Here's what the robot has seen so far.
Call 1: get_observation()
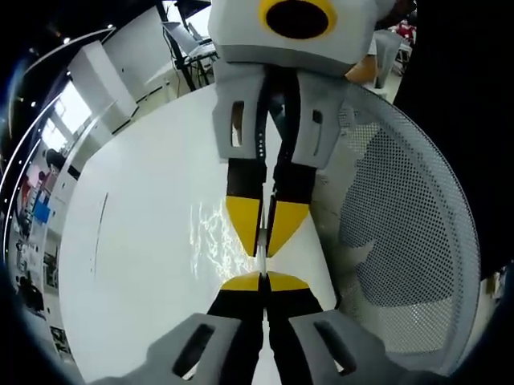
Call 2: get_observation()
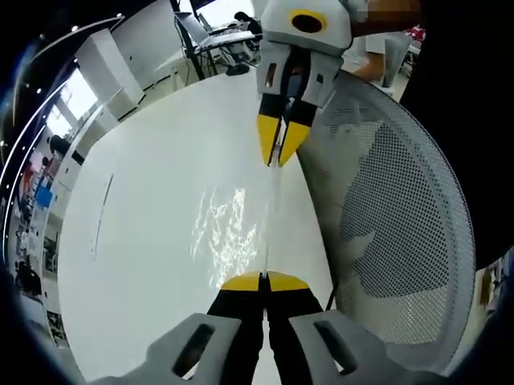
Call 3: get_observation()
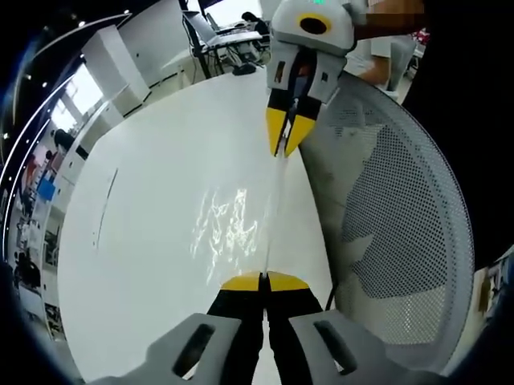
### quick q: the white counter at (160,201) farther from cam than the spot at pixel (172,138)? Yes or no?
no

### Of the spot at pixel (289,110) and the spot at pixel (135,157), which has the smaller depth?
The spot at pixel (289,110), it seems.

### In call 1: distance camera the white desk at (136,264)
It's about 0.259 m away.

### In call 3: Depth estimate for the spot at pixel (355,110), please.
Roughly 0.204 m from the viewpoint.

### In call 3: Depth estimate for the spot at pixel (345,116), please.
Approximately 0.223 m.

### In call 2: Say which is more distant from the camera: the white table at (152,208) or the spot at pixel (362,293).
The white table at (152,208), by depth.

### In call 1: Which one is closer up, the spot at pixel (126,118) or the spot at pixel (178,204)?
Going with the spot at pixel (178,204).

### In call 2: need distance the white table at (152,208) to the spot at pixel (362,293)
0.414 m or so.

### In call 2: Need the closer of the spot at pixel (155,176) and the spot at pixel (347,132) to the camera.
Going with the spot at pixel (347,132).

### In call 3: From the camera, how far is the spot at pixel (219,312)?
That's 0.065 m.

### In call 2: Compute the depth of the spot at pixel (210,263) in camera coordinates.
0.242 m, roughly.

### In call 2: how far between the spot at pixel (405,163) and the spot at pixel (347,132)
It comes to 0.104 m.

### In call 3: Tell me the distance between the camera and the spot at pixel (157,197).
Depth: 0.331 m.

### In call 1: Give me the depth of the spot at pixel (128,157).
0.475 m from the camera.

